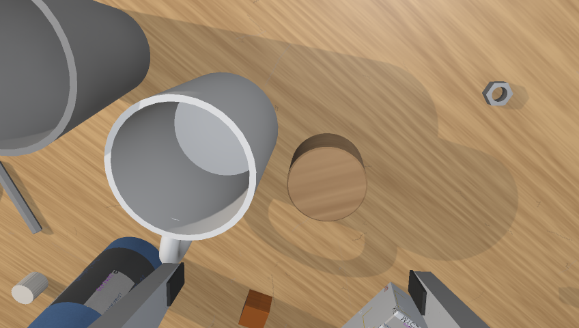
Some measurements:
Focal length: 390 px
the nut at pixel (x=502, y=98) z-depth (cm) ... 22.7
the block at pixel (x=255, y=309) z-depth (cm) ... 27.6
the cylinder at pixel (x=327, y=178) z-depth (cm) ... 22.4
